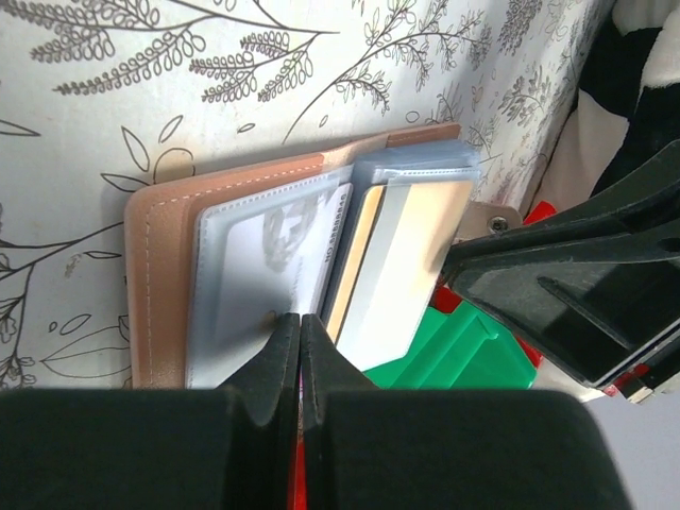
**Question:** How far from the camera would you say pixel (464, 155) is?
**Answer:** about 17.0 cm

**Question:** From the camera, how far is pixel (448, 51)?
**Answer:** about 17.4 cm

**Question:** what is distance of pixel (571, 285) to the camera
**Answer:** about 18.8 cm

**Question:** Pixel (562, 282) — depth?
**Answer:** about 18.7 cm

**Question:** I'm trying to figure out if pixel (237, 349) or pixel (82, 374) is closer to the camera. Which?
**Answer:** pixel (82, 374)

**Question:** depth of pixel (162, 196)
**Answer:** about 8.9 cm

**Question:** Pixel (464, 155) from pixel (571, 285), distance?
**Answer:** about 6.9 cm

